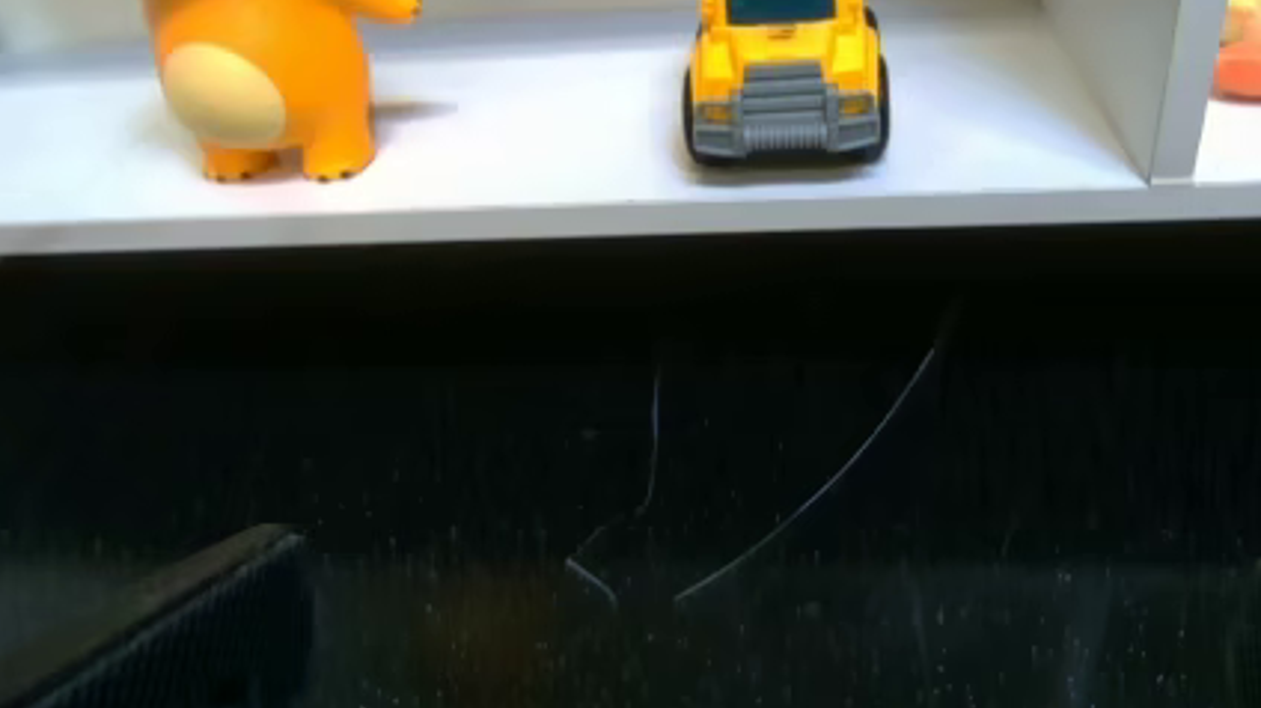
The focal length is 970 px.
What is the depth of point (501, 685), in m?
0.264
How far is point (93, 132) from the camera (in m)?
0.394
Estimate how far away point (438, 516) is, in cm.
32.1
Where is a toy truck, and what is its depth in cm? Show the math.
Position in the image: (786, 81)
Edges: (700, 28), (875, 28)
Apparent size = 875 - 700 = 175 px
Real size ≈ 5.2 cm
Depth = focal length × real size / apparent size = 970 × 5.2 / 175 = 28.8 cm
